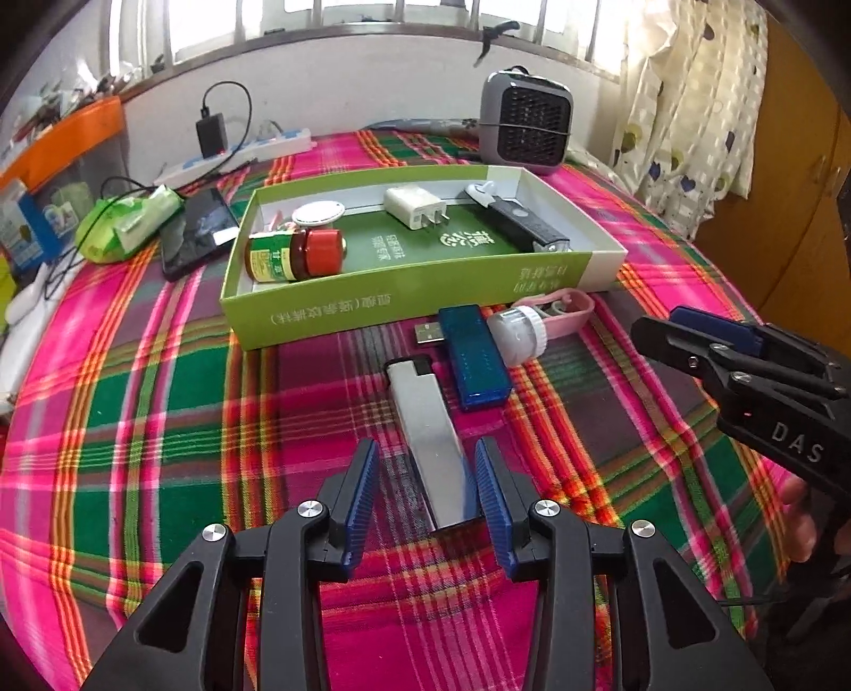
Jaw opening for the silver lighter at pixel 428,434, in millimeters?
Looks like 20 mm.
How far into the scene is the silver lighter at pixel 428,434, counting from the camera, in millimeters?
Its depth is about 125 mm.
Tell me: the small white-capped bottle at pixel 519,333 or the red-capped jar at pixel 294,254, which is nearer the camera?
The closer one is the small white-capped bottle.
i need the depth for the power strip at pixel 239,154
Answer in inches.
About 13.4 in from the camera.
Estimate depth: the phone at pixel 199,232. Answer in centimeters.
About 21.8 cm from the camera.
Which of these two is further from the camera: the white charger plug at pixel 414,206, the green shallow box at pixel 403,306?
the white charger plug
